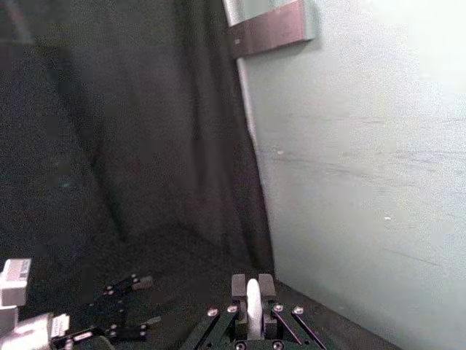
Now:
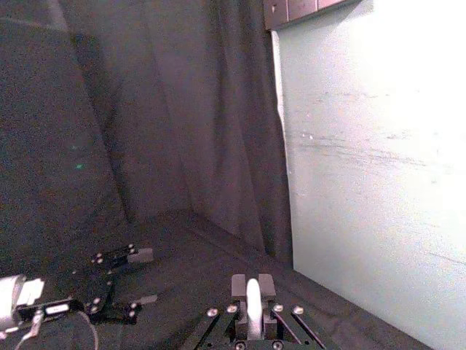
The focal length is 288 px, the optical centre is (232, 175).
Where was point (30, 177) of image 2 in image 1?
[30, 214]
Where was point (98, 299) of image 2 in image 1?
[115, 325]
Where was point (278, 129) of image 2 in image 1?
[250, 144]
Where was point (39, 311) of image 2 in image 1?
[69, 340]
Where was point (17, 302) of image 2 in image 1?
[51, 335]
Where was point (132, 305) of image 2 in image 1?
[142, 327]
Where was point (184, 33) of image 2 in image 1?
[158, 68]
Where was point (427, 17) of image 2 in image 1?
[363, 59]
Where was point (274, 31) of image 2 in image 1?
[239, 60]
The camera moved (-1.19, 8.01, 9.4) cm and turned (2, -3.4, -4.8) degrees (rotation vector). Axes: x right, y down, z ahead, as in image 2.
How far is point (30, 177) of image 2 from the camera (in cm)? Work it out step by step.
Same point in image 1: (30, 214)
Lens distortion: small
With the camera's turn undone = (30, 214) rotated by (-2, 3.4, 4.8) degrees = (51, 207)
Disparity in y = 207 - 177 = 30 px
Pixels from centre = 207 - 175 = 32 px
Depth = (focal length * move down - pixels from centre * move ahead) / disparity = (288 * 8.01 - 32 * 9.4) / 30 = (2306.88 - 300.8) / 30 = 2006.08 / 30 = 66.9 cm
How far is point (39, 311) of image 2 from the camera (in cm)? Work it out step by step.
Same point in image 1: (69, 340)
Lens distortion: small
With the camera's turn undone = (69, 340) rotated by (-2, 3.4, 4.8) degrees = (75, 334)
Disparity in x = 75 - 39 = 36 px
Pixels from centre = 75 - 232 = -157 px
Depth = (focal length * move right - pixels from centre * move ahead) / disparity = (288 * (-1.19) - (-157) * 9.4) / 36 = (-342.72 - (-1475.8)) / 36 = 1133.08 / 36 = 31.5 cm
